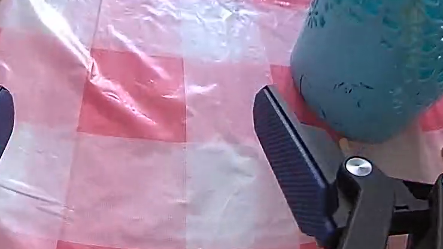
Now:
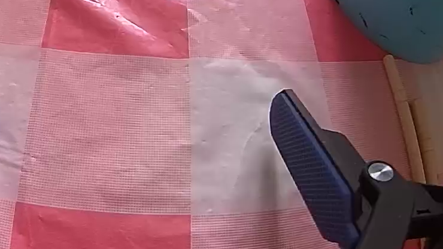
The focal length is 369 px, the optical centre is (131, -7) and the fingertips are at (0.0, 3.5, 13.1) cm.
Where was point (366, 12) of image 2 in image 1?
[324, 106]
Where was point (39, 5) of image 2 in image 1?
[73, 98]
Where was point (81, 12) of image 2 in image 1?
[105, 106]
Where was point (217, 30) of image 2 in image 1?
[207, 122]
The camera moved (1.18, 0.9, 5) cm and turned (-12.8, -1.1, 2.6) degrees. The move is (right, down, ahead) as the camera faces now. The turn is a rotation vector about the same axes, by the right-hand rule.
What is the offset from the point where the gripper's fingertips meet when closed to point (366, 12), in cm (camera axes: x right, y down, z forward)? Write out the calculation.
Same point in image 1: (324, 106)
Lens distortion: significant, but it mostly cancels in the depth
Without the rotation = (324, 106) rotated by (12.8, 1.1, -2.6) degrees = (328, 12)
Disparity in x = 328 - 366 = -38 px
Pixels from centre = 328 - 131 = 197 px
Depth = (focal length * move right - pixels from centre * move ahead) / disparity = (369 * 1.18 - 197 * 5) / (-38) = (435.42 - 985) / (-38) = -549.58 / (-38) = 14.5 cm
Right of the camera ≈ 10.8 cm
Down from the camera ≈ 0.9 cm
Offset = (right, down, depth) - fingertips = (10.8, 0.9, 14.5) - (0.0, 3.5, 13.1) = (10.8, -2.6, 1.4) cm
Between the fingers? no
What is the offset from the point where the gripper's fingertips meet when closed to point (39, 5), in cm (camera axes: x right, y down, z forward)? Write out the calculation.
Same point in image 1: (73, 98)
Lens distortion: small
Without the rotation = (73, 98) rotated by (12.8, 1.1, -2.6) degrees = (85, 15)
Disparity in x = 85 - 39 = 46 px
Pixels from centre = 85 - 131 = -46 px
Depth = (focal length * move right - pixels from centre * move ahead) / disparity = (369 * 1.18 - (-46) * 5) / 46 = (435.42 - (-230)) / 46 = 665.42 / 46 = 14.5 cm
Right of the camera = (x - centre x) * depth / focal length = (39 - 131) * 14.5 / 369 = -3.6 cm
Down from the camera = (y - centre y) * depth / focal length = (5 - (-7)) * 14.5 / 369 = 0.5 cm
Offset = (right, down, depth) - fingertips = (-3.6, 0.5, 14.5) - (0.0, 3.5, 13.1) = (-3.6, -3.0, 1.4) cm
Between the fingers? no
